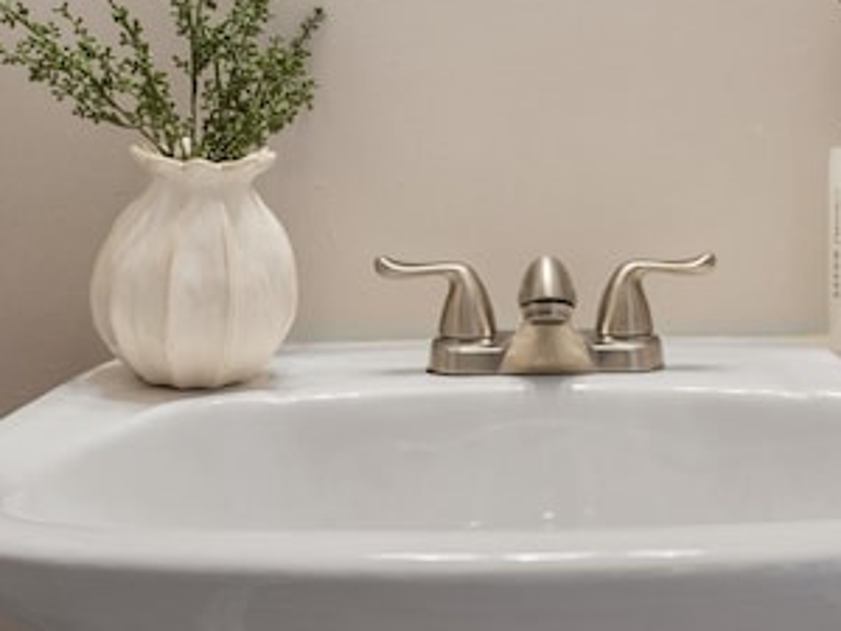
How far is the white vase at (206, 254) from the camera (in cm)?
104.7
